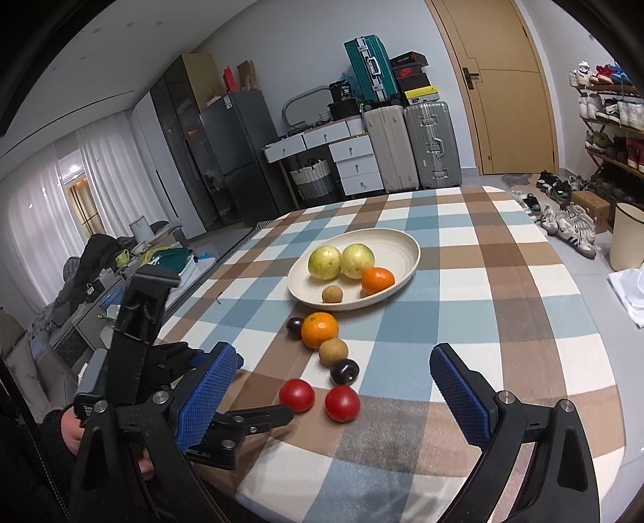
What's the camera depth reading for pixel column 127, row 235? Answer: 2.48 metres.
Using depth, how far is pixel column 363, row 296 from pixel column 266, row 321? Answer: 0.14 metres.
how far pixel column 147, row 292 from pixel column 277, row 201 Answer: 2.34 metres.
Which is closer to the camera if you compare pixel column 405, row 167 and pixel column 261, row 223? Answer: Pixel column 405, row 167.
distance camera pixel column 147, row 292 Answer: 0.11 metres.
